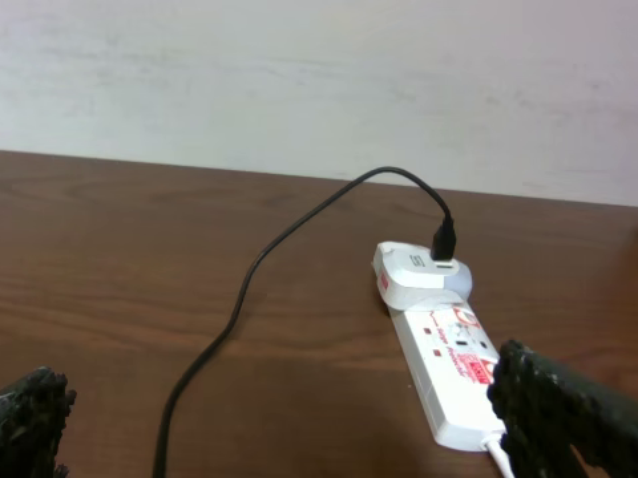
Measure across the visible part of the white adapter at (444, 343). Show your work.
Real size ≈ 15.8 cm
Edges: (411, 244), (481, 450)
Apparent size = √((481 - 411)² + (450 - 244)²) = 218 px
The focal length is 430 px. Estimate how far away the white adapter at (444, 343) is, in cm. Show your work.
Distance = focal length · real size / apparent size = 430 · 15.8 / 218 = 31.2 cm
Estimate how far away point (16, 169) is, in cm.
57.0
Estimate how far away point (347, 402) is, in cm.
29.3
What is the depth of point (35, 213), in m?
0.476
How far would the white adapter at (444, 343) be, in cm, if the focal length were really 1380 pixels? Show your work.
Distance = focal length · real size / apparent size = 1380 · 15.8 / 218 = 100.0 cm
